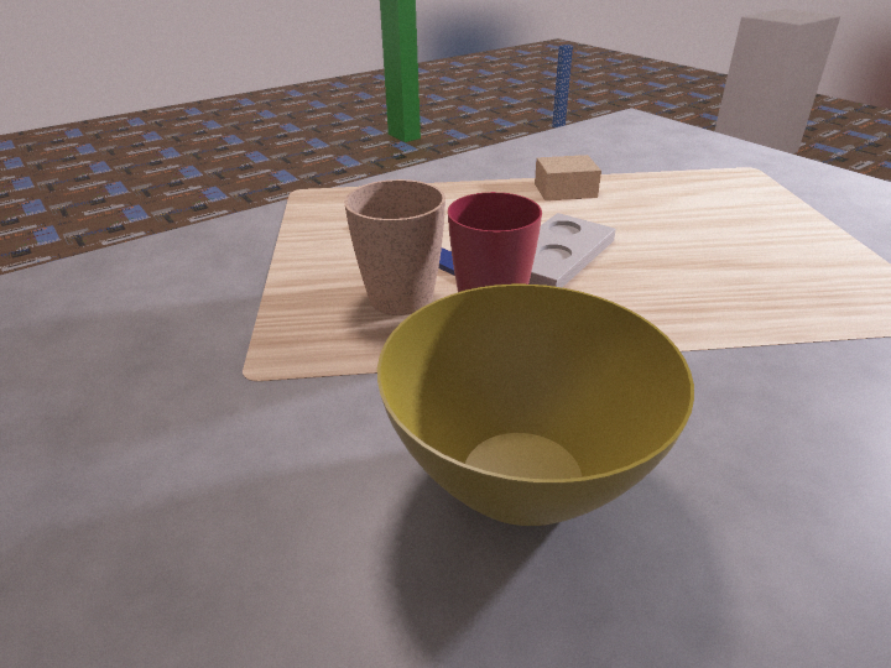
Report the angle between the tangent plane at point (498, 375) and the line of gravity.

Approximately 32 deg

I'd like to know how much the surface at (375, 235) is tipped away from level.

Approximately 86 deg

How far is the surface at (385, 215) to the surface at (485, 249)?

Approximately 5.6 inches

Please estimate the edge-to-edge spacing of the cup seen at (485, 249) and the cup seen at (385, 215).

Approximately 0.6 inches

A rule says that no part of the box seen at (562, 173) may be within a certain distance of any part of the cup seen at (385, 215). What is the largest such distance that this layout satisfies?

Approximately 9.0 inches

